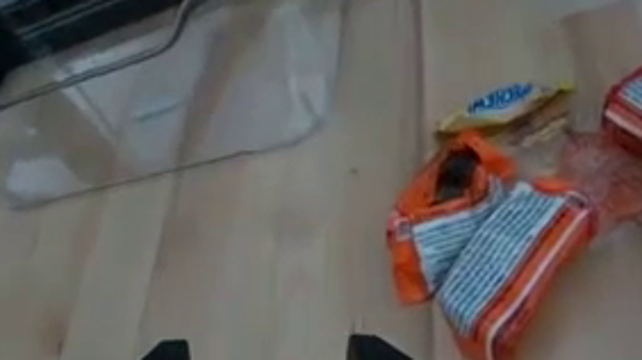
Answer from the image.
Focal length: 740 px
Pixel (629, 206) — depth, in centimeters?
About 28.8 centimeters.

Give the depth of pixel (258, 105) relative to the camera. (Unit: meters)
About 0.420 meters.

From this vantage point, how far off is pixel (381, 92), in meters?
About 0.389 meters.

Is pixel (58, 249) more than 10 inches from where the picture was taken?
Yes.

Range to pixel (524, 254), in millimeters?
About 271 millimeters.

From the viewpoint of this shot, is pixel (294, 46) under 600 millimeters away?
Yes.

